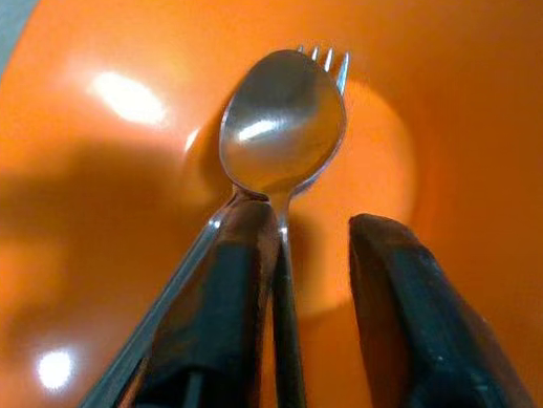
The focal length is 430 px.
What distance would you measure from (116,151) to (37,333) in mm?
67

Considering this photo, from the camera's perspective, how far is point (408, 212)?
0.138m

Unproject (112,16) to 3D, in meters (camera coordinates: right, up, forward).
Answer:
(-0.057, 0.068, 0.151)

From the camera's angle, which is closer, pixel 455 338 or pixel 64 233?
pixel 455 338

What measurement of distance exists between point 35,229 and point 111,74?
0.201 feet

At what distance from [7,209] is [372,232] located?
0.392 ft

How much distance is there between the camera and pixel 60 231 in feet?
0.479

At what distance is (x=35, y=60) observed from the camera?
0.484ft

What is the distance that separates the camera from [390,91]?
143mm

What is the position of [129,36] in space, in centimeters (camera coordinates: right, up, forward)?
(-5.2, 6.1, 15.3)

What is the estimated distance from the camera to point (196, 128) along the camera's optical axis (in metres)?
0.163

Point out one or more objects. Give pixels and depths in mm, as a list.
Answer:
- spoon (279, 128): 141 mm
- fork (342, 73): 142 mm

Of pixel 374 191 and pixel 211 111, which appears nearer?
pixel 374 191

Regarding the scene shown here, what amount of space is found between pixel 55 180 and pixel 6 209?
1.7 centimetres

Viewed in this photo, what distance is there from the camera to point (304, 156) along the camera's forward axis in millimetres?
135

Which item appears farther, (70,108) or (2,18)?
(2,18)

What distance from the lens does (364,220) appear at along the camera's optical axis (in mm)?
93

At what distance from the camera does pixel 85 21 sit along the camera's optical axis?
150 millimetres
